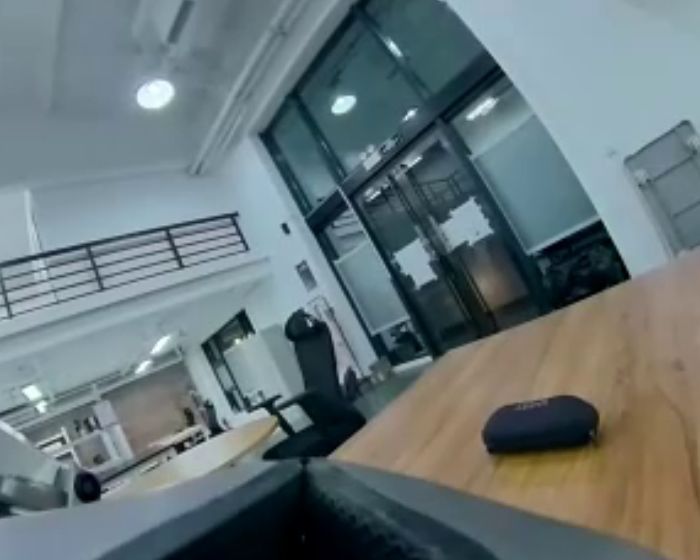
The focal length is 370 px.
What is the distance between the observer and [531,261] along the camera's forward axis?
144.62 inches

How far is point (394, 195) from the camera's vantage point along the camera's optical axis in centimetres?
453.3

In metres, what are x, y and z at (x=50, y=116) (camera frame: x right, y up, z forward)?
(-4.349, 2.436, 4.174)

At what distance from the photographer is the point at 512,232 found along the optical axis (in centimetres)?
372.9

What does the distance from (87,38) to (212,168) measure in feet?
9.498

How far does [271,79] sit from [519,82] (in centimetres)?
330.0

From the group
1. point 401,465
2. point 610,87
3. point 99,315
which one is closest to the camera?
point 401,465

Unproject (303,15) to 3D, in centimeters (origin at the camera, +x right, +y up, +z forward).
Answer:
(-52.7, 335.1, 409.2)

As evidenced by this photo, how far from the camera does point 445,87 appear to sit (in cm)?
368.3

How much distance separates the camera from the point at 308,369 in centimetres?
210.6

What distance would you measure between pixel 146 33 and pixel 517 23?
4.249 metres

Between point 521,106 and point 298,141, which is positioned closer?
point 521,106

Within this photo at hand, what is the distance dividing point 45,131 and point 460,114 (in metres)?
5.662

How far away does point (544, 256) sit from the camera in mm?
3615

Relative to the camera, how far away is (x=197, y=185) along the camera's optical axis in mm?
5893

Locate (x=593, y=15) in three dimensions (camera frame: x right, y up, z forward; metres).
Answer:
(2.005, 2.097, 2.368)

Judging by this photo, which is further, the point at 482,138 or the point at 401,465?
the point at 482,138

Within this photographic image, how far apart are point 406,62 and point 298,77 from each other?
1.655 m

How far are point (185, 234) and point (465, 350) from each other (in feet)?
16.283

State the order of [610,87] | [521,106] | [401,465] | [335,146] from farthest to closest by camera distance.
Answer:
[335,146]
[521,106]
[610,87]
[401,465]

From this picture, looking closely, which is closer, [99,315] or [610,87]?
[610,87]

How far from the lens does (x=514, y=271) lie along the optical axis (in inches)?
150.46

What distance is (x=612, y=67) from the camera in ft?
7.968
